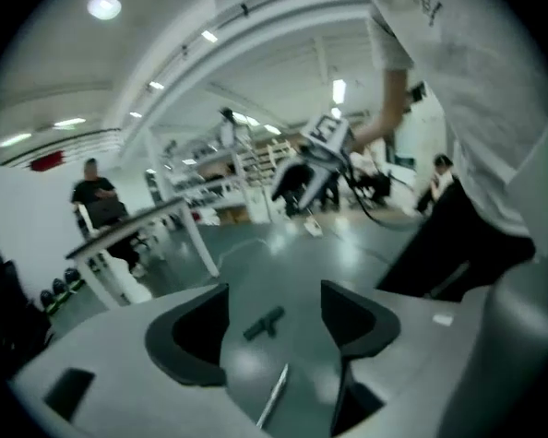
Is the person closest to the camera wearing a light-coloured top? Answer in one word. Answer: Yes
what is distance of the spot at (321, 239) to the camera
Measure in feet. Reply in plain English. Answer: The estimated depth of the spot at (321, 239) from the camera is 4.2 feet.
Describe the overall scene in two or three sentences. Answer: A gripper with two dark jaws points toward a grey-green floor, where a small dark T-shaped object and a thin, light-coloured stick-like object can be seen. A person in a light shirt and dark trousers stands close by on the right, with a grey device held near their hand. Behind them is a bright indoor workspace with shelves, a table, other people and ceiling lights.
How far does the spot at (227, 130) sit from the point at (265, 325)? Measure in feet. Reply in plain English. Answer: The segment joining the point at (265, 325) and the spot at (227, 130) has a length of 6.4 feet.
For this image, determine the depth of the point at (265, 325). Measure in feet. Reply in plain English. Answer: In camera coordinates, the point at (265, 325) has a depth of 2.1 feet.
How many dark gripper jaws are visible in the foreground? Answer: Two
